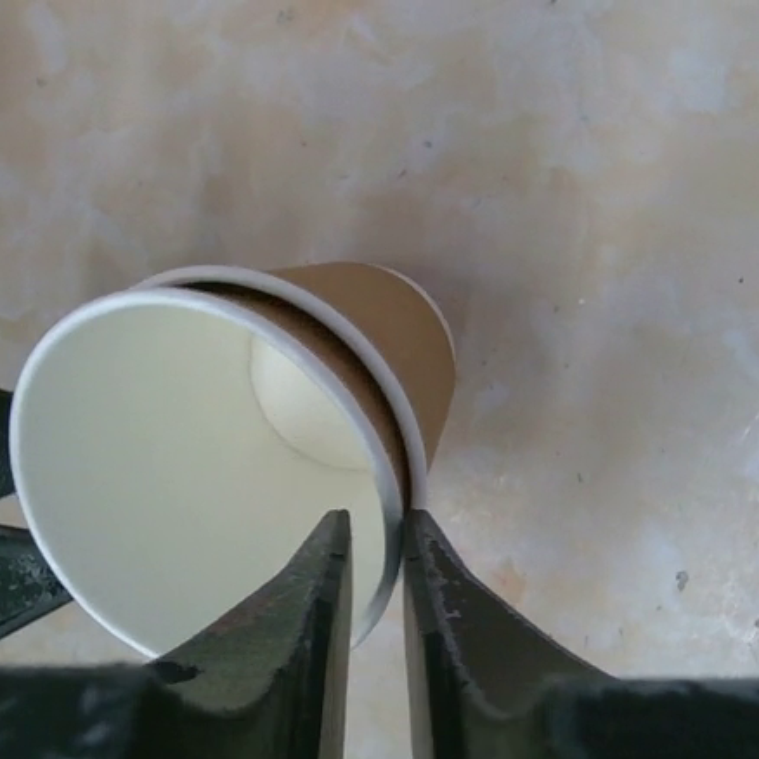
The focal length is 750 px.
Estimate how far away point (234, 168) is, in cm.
26.0
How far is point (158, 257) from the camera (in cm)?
27.3
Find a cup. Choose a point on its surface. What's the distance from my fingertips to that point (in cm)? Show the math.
Where the fingertips would meet: pixel (379, 524), depth ≈ 14.9 cm
Cup: pixel (233, 397), depth ≈ 20.5 cm
Ahead = object depth - fingertip depth = 20.5 - 14.9 = 5.6 cm
Right of the fingertips ≈ -4.1 cm
Down from the fingertips ≈ -2.7 cm
Straight-line distance = √(ahead² + right² + down²) = √(5.6² + (-4.1)² + (-2.7)²) = 7.4 cm
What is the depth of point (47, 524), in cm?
16.3
